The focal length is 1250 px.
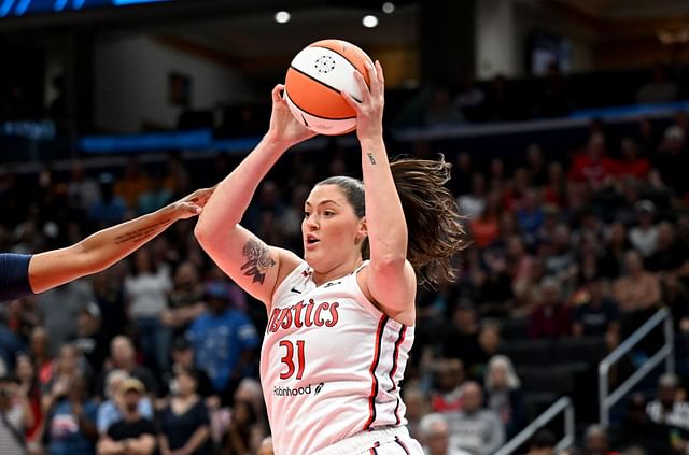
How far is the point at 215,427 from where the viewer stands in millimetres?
12609

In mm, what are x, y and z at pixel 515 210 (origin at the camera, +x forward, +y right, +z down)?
(16047, 2188, -221)

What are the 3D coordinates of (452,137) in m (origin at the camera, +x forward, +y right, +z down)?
(19.14, 1.65, -1.38)

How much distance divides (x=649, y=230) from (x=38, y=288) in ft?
36.2

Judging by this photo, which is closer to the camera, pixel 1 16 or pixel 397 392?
pixel 397 392

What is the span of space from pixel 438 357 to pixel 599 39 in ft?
52.2

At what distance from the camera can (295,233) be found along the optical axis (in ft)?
54.5

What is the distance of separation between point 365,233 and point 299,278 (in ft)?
1.02

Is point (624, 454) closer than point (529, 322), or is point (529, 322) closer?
point (624, 454)

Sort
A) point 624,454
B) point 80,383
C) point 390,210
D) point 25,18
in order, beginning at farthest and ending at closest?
point 25,18 > point 80,383 > point 624,454 > point 390,210

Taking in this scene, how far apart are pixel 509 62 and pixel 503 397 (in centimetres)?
1164

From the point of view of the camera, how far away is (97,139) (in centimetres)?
2236

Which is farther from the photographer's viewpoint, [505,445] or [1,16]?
[1,16]

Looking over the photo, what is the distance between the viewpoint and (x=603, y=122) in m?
17.7

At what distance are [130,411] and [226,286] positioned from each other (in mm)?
3581

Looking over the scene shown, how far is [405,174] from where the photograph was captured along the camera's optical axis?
15.4ft

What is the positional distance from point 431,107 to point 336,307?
49.6ft

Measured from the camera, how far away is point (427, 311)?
14367 millimetres

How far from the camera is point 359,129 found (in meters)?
4.30

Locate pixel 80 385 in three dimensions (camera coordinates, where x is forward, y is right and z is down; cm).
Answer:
(1300, -275, 164)

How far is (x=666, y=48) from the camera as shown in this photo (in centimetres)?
2727

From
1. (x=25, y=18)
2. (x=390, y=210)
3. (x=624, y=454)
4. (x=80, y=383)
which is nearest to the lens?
(x=390, y=210)

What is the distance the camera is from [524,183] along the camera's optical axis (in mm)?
16469
